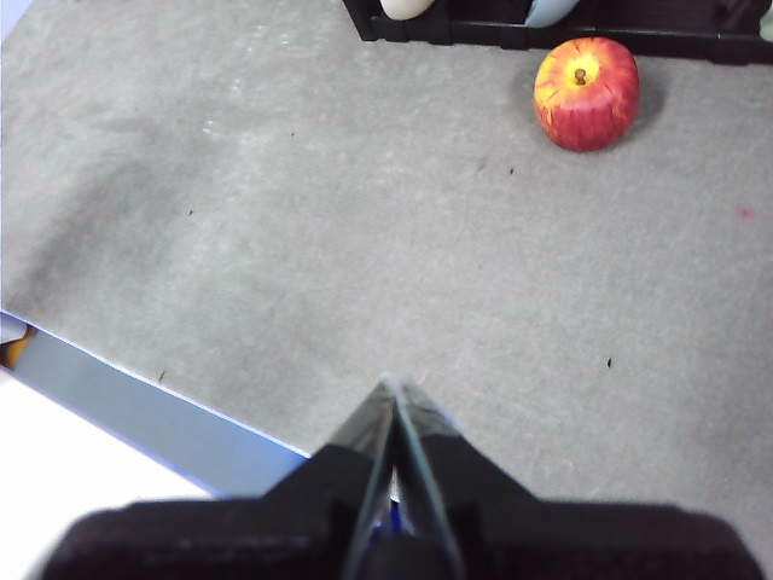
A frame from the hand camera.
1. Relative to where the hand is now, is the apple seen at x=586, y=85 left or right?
Pretty sure it's right.
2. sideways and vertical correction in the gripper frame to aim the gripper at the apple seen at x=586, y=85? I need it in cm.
The gripper should go 12.6 cm to the right and 6.7 cm up.
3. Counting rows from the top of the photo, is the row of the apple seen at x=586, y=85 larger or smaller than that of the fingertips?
The row number is smaller for the apple seen at x=586, y=85.
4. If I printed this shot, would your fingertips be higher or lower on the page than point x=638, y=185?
The fingertips are lower in the shot.
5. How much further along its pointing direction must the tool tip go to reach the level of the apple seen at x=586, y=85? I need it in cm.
It's 26.8 cm.
